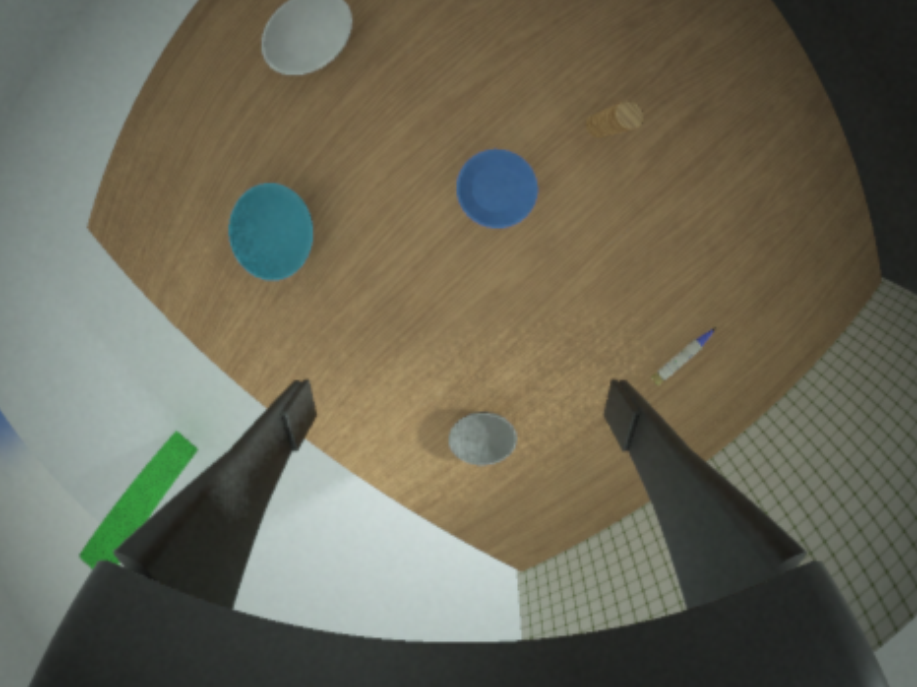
Q: how far are the fingertips from the marker? -> 39.8 cm
Would you say the bowl seen at (496, 187) is left or right of the gripper? -> right
In the wrist cam view, is the bowl seen at (305, 32) up or down from where the gripper points, and by how much? -> up by 25.3 cm
Am I closer to the bowl seen at (483, 437) or to pixel (518, 105)? -> pixel (518, 105)
What's the approach distance from the fingertips to the bowl seen at (496, 187)? -> 27.3 cm
Which is closer to the gripper's jaws: pixel (329, 436), or the bowl seen at (270, 231)? -> the bowl seen at (270, 231)
For alignment with the bowl seen at (305, 32), is a rightward move of the end effector required? (yes/no) -> no
